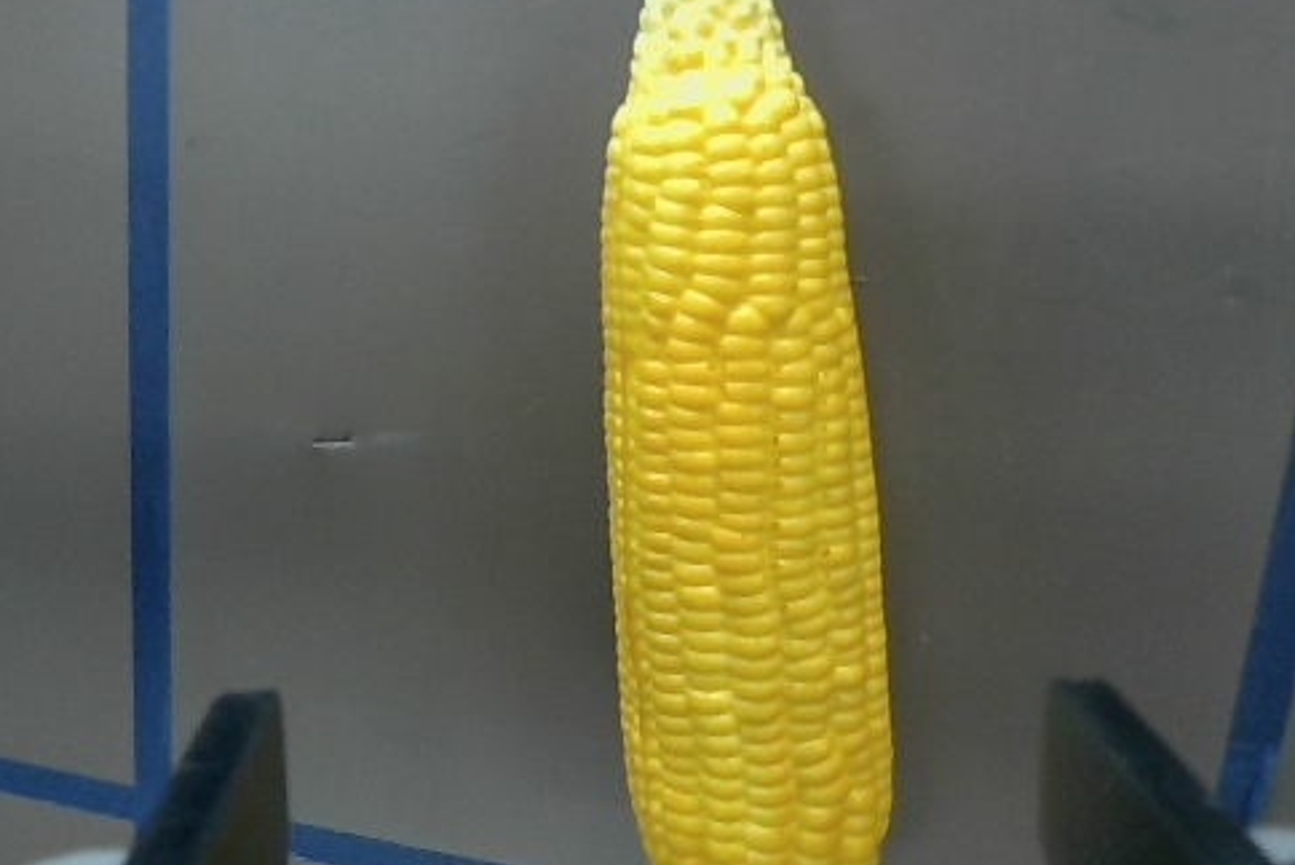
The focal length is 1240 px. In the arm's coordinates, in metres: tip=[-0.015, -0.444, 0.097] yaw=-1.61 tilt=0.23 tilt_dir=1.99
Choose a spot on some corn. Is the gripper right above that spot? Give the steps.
Corn: at (737, 419)
Where the gripper would land: (693, 541)
Gap right in the picture ≈ 0.007 m
Gap up in the picture ≈ 0.022 m
Picture right, in the arm's axes = (cos(yaw), sin(yaw)) = (cos(-1.61), sin(-1.61)) = (-0.039, -0.999)
Picture up, in the arm's axes = (-sin(yaw), cos(yaw)) = (0.999, -0.039)
Move = gap right * picture right + gap up * picture up = 0.007 * (-0.039, -0.999) + 0.022 * (0.999, -0.039) = (0.022, -0.008) m
New position = tip + move = (-0.015, -0.444) + (0.022, -0.008) = (0.007, -0.452) m
Length of the move = sqrt(0.022^2 + (-0.008)^2) = 0.023 m
Lined up (within 0.02 m)? 0.023 >= 0.02, so no
